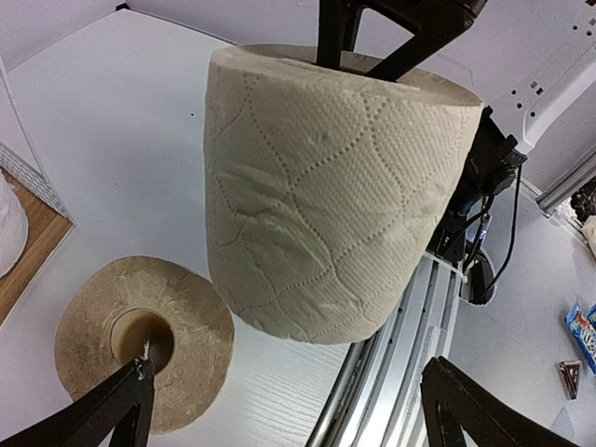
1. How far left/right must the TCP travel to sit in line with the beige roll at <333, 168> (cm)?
1.2 cm right
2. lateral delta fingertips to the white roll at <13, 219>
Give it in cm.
26.4 cm left
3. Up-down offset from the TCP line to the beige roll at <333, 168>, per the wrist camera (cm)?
6.4 cm up
